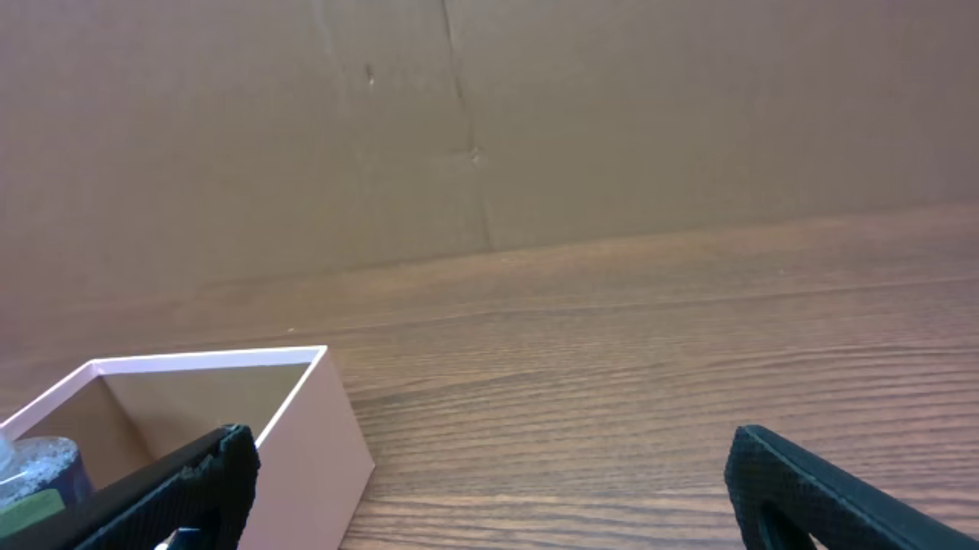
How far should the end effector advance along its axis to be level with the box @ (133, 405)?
About 8.1in along the axis.

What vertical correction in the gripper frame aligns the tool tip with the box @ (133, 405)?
Shift 6.3in down.

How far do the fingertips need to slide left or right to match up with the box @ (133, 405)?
Close to 9.9in to the left.

